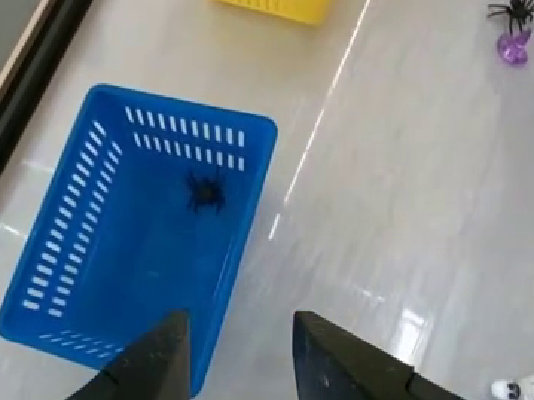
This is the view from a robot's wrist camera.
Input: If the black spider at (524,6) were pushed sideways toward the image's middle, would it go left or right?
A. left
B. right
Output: A
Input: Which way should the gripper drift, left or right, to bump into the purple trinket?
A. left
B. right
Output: B
